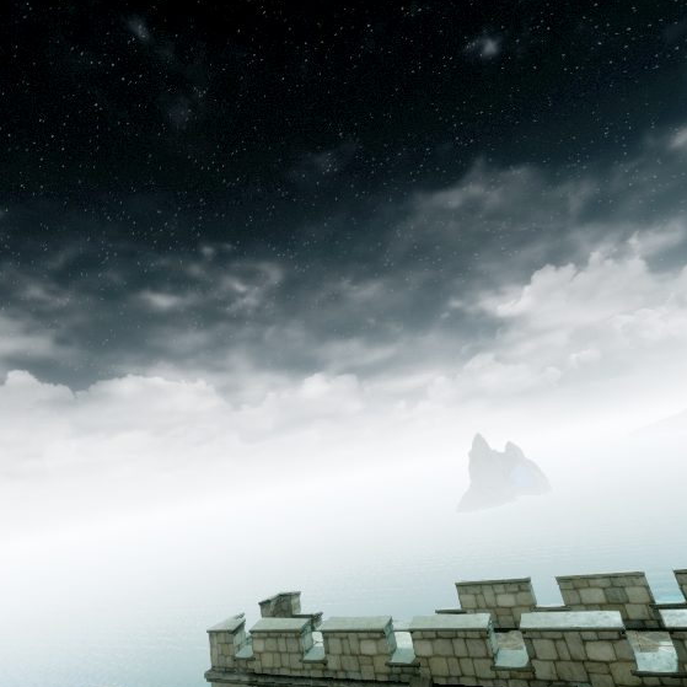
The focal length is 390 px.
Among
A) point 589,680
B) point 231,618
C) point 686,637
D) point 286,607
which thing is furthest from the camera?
point 286,607

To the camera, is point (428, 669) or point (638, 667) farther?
point (428, 669)

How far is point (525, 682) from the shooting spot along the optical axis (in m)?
9.67

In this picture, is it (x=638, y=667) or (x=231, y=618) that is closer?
(x=638, y=667)

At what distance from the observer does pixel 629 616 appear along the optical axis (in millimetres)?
11473

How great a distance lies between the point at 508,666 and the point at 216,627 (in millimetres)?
10262

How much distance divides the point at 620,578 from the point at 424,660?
6.17 metres

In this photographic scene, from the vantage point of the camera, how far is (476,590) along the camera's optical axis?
13594mm

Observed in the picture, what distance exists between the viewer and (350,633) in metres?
12.1

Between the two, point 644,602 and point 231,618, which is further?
point 231,618

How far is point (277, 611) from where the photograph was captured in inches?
671

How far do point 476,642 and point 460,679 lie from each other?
1038 mm

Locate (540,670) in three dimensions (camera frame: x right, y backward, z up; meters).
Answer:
(4.64, -9.58, -7.69)

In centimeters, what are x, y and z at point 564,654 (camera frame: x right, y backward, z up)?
(512, -938, -717)

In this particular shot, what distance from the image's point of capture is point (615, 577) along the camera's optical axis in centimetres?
1180

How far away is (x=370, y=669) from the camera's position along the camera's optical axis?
38.0 ft

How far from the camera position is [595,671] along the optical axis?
9.05 meters

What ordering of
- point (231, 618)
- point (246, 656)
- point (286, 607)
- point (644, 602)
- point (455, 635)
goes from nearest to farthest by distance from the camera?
point (455, 635)
point (644, 602)
point (246, 656)
point (231, 618)
point (286, 607)

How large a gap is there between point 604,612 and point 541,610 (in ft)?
11.9

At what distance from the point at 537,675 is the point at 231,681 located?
10.1m

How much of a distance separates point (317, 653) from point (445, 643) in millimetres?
4470

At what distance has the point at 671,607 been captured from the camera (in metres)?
11.1

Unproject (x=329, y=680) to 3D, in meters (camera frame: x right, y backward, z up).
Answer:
(-0.40, -12.03, -9.93)
